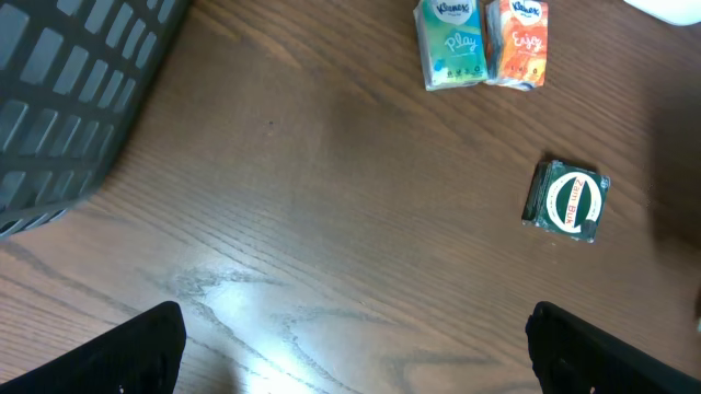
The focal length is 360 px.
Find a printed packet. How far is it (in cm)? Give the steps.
Pixel: (517, 16)
Edges: (489, 45), (547, 45)
Apparent size = 547 - 489 = 58 px
Physical size ≈ 5.2 cm
Distance from the camera = focal length × physical size / apparent size = 360 × 5.2 / 58 = 32.3 cm
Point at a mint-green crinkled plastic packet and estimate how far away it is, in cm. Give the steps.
Pixel: (454, 64)
Edges: (419, 46), (481, 38)
Apparent size = √((481 - 419)² + (46 - 38)²) = 63 px
Physical size ≈ 5.2 cm
Distance from the camera = focal length × physical size / apparent size = 360 × 5.2 / 63 = 29.7 cm
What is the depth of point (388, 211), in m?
0.33
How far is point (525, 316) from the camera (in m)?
0.35
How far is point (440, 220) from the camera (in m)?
0.34
